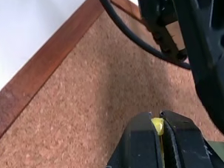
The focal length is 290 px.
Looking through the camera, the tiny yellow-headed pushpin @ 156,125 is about 8.7 cm away.
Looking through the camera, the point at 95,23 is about 25.6 cm away.
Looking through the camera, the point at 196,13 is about 9.2 cm away.
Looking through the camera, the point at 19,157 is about 16.5 cm away.
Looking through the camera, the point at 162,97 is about 24.1 cm away.
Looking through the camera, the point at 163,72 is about 25.8 cm away.
